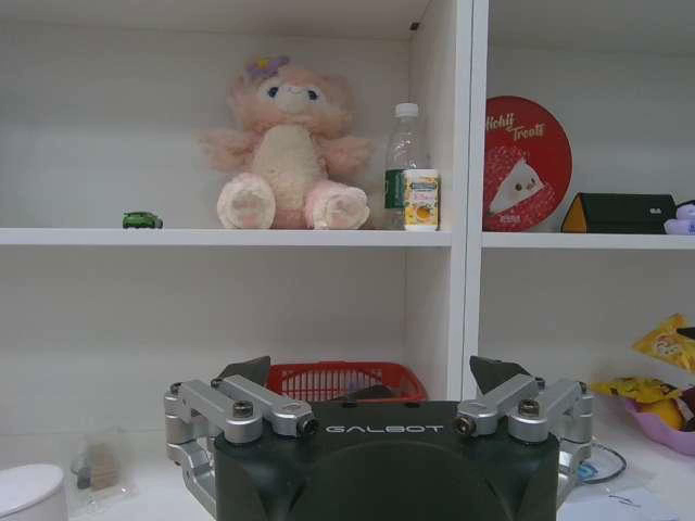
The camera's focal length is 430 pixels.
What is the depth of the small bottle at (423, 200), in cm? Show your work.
True size ≈ 4.2 cm
Edges: (405, 200), (438, 200)
Apparent size = 438 - 405 = 33 px
Depth = focal length * true size / apparent size = 430 * 4.2 / 33 = 54.7 cm
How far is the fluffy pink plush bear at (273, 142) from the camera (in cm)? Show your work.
True size ≈ 23.9 cm
Edges: (202, 142), (369, 143)
Apparent size = sqrt((369 - 202)^2 + (143 - 142)^2) = 167 px
Depth = focal length * true size / apparent size = 430 * 23.9 / 167 = 61.5 cm
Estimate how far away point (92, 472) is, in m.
0.577
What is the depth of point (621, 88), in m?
0.766
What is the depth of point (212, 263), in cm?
72.1
